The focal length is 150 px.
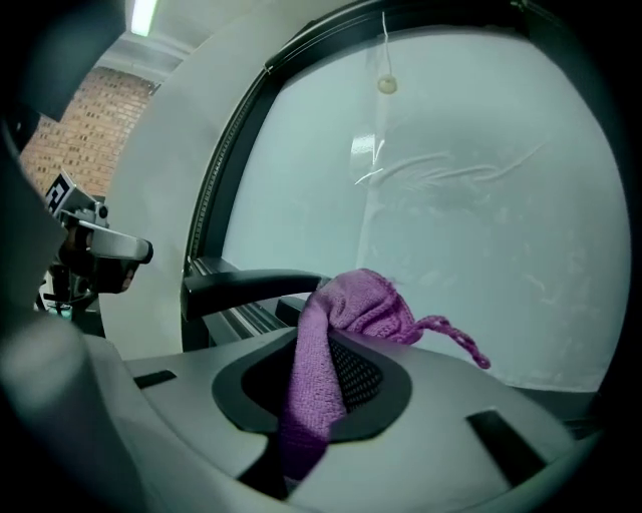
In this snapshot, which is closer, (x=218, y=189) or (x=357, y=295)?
(x=357, y=295)

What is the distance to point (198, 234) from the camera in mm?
341

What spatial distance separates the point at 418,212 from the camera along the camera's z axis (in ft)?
0.45

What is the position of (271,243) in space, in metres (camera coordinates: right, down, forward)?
(-0.092, -0.020, 0.269)

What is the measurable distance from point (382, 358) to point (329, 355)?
36mm

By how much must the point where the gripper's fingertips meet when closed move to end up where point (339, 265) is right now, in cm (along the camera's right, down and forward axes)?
(2.9, -4.0, 7.8)

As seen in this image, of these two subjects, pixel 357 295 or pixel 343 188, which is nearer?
pixel 357 295

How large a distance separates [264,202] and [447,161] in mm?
315

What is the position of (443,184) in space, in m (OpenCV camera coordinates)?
(0.126, -0.072, 0.123)

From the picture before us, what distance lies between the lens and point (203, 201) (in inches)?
13.26

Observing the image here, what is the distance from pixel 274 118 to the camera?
357 millimetres

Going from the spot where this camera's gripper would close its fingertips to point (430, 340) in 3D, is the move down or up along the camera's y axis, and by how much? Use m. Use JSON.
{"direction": "down", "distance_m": 0.031}

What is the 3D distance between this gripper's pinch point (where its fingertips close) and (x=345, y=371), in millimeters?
42

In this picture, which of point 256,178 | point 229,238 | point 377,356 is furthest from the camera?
point 229,238

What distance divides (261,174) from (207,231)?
216mm

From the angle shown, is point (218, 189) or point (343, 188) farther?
point (218, 189)

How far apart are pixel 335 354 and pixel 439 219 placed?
150mm

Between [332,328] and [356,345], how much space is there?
25 millimetres

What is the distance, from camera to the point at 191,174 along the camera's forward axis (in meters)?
0.34

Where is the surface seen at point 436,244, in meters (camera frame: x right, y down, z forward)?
(0.112, -0.009, 0.126)

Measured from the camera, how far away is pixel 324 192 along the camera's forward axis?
0.692 ft

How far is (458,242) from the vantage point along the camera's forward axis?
0.11 m

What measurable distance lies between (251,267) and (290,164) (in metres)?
0.22

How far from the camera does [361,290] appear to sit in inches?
4.02

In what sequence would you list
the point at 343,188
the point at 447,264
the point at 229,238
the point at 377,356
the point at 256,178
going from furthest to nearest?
the point at 229,238 > the point at 256,178 > the point at 343,188 > the point at 447,264 > the point at 377,356

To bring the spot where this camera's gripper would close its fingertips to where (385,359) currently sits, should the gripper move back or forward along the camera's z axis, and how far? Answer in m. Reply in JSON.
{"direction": "back", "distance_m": 0.048}

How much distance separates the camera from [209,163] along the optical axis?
364 millimetres
